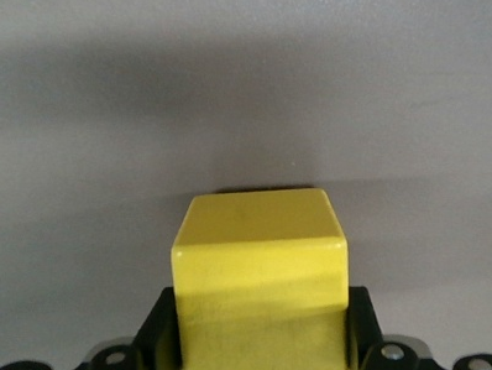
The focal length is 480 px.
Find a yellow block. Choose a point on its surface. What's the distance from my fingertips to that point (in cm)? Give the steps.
Where the fingertips would meet: pixel (265, 310), depth ≈ 16.4 cm
Yellow block: pixel (257, 256), depth ≈ 13.3 cm
Ahead = object depth - fingertip depth = 13.3 - 16.4 = -3.1 cm
Right of the fingertips ≈ 0.0 cm
Down from the fingertips ≈ -2.6 cm
Straight-line distance = √(ahead² + right² + down²) = √((-3.1)² + 0.0² + (-2.6)²) = 4.0 cm
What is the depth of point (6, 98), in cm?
16.9
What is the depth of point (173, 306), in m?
0.144
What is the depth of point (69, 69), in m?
0.168
